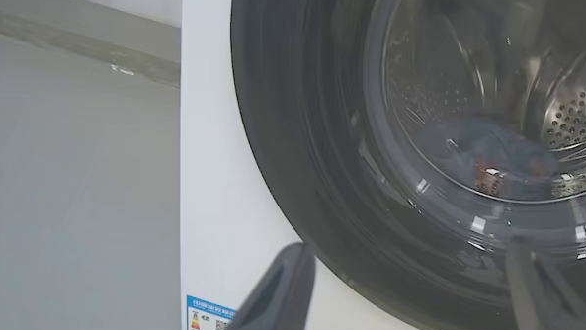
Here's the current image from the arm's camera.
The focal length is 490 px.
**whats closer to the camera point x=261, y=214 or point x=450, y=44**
point x=450, y=44

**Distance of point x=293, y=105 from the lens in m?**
0.387 m

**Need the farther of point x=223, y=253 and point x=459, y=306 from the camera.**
point x=223, y=253

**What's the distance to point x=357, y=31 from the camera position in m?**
0.374 m

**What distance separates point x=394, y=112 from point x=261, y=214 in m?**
0.159 m

